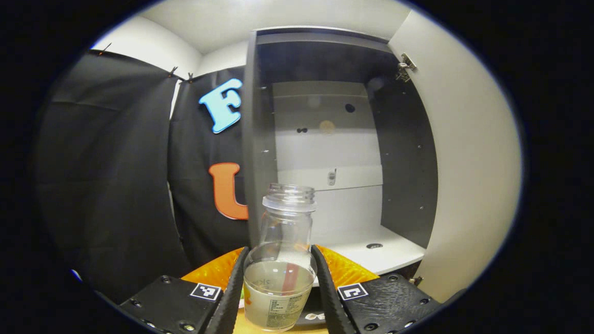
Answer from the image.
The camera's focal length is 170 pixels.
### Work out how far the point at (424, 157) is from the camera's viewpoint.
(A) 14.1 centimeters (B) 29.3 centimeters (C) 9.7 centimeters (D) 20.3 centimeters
(B) 29.3 centimeters

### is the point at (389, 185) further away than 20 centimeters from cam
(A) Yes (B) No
(A) Yes

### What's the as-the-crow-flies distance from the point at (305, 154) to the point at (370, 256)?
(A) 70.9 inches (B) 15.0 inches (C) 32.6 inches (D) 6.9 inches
(B) 15.0 inches

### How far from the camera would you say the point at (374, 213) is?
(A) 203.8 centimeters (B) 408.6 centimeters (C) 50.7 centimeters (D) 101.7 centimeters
(C) 50.7 centimeters

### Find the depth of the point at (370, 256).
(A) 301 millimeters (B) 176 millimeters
(A) 301 millimeters

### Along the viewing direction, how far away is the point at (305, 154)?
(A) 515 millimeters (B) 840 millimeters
(A) 515 millimeters

